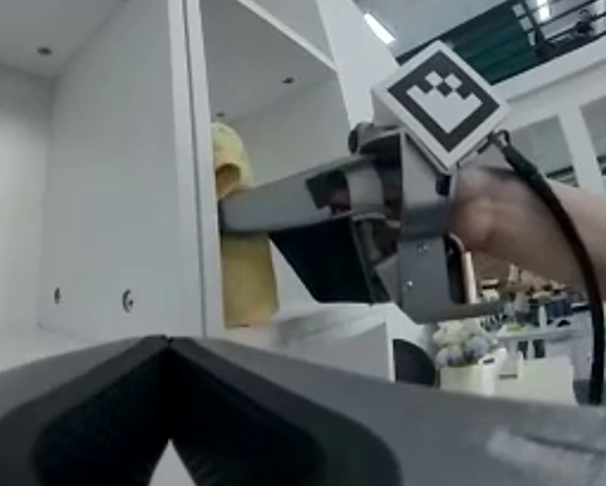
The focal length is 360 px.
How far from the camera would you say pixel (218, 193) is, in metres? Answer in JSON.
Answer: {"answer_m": 0.230}
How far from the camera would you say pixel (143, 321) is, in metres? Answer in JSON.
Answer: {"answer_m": 0.209}
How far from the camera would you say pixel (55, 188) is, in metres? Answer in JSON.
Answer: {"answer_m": 0.298}
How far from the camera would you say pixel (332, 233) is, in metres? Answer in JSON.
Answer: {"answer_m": 0.245}
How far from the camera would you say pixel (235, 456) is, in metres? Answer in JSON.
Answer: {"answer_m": 0.088}
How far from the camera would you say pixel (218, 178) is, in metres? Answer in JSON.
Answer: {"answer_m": 0.233}
